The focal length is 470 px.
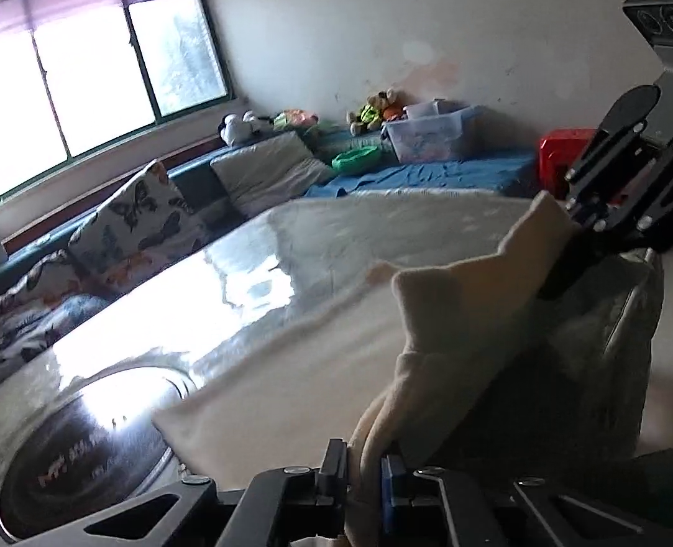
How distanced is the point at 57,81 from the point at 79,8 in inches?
21.35

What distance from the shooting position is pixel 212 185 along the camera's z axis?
7.813ft

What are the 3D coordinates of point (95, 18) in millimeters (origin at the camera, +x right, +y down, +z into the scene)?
(-1619, -1778, 2449)

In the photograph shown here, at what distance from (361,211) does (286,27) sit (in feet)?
8.32

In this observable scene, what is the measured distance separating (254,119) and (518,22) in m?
1.57

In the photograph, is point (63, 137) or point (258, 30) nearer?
point (63, 137)

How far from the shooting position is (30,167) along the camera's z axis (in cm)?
236.3

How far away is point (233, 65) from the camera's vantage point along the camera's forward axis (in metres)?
3.17

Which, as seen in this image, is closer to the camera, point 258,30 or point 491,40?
point 491,40

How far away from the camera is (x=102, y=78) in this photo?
2605mm

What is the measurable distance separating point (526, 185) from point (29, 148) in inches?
109.22

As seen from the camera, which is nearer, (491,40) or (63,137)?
(491,40)

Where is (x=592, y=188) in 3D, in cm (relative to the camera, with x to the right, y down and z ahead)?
(15.4, -5.7, 24.8)

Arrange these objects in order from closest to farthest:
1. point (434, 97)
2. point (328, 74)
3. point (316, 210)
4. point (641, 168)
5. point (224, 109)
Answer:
1. point (641, 168)
2. point (316, 210)
3. point (434, 97)
4. point (328, 74)
5. point (224, 109)

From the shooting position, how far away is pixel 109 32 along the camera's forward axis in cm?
255.5

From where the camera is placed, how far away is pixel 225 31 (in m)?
3.03

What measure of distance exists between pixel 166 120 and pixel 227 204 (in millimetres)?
1106

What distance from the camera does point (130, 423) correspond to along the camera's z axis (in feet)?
1.20

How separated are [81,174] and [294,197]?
54.64 inches

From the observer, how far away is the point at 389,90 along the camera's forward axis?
8.168 ft

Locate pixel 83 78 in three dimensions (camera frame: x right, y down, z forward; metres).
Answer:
(-1.655, -1.336, 2.511)

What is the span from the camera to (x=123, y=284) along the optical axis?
1898 millimetres

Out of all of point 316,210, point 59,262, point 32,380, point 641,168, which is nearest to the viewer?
point 641,168
